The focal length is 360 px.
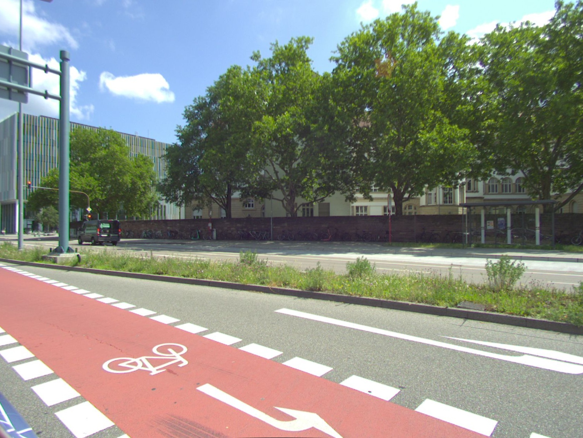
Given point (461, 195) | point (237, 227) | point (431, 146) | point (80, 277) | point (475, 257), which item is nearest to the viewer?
point (80, 277)

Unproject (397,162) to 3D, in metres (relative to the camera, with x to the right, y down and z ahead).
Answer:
(7.83, -4.02, 27.05)

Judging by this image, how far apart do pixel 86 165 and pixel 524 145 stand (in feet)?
175

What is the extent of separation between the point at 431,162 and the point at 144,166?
46.2 meters

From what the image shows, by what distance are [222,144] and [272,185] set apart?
8.80 metres

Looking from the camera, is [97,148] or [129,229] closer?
[129,229]

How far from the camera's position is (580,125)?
22.0 m

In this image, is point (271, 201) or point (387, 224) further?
point (271, 201)

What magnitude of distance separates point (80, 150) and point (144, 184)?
11.7m

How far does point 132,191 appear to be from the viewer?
53.8m

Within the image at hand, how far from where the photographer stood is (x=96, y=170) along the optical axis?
5009 cm

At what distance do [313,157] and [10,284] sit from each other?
818 inches

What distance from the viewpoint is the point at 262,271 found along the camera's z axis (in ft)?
28.3

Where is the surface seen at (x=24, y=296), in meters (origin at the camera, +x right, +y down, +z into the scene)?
(-5.52, 1.55, 7.40)

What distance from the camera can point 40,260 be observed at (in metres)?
13.2

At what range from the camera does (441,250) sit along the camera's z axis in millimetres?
20869

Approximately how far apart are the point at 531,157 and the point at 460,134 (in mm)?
11168

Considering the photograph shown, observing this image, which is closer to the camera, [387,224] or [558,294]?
[558,294]

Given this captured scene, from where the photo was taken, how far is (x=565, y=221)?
2684cm

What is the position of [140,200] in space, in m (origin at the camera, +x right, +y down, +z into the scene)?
(-23.59, -2.86, 55.97)

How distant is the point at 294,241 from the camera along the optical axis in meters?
34.3

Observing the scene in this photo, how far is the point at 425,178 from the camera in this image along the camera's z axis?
24.8 metres

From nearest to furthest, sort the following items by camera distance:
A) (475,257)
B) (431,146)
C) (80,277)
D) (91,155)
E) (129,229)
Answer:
(80,277) → (475,257) → (431,146) → (129,229) → (91,155)
